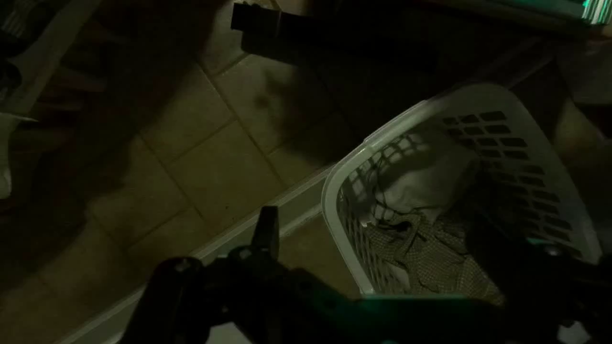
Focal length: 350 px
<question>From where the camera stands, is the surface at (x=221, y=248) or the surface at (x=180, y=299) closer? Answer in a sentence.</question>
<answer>The surface at (x=180, y=299) is nearer.</answer>
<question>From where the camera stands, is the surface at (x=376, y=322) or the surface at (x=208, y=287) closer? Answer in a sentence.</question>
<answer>The surface at (x=376, y=322) is nearer.</answer>
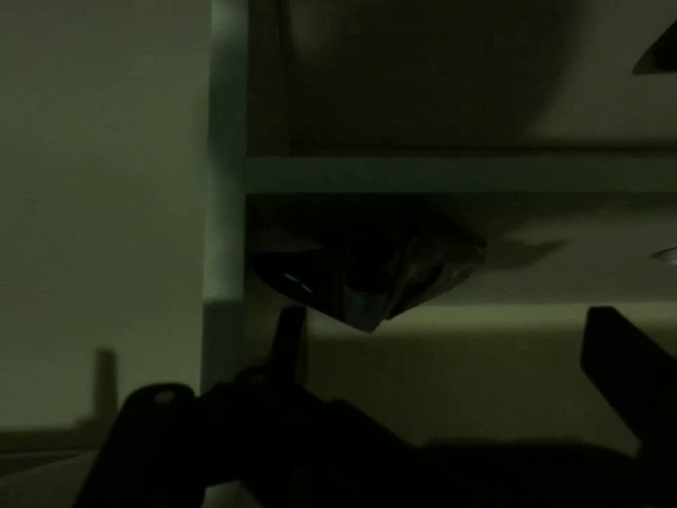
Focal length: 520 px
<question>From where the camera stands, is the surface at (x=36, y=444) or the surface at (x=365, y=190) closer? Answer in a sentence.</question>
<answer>The surface at (x=365, y=190) is nearer.</answer>
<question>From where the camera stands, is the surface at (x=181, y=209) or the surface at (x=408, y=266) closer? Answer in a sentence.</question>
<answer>The surface at (x=408, y=266) is nearer.</answer>
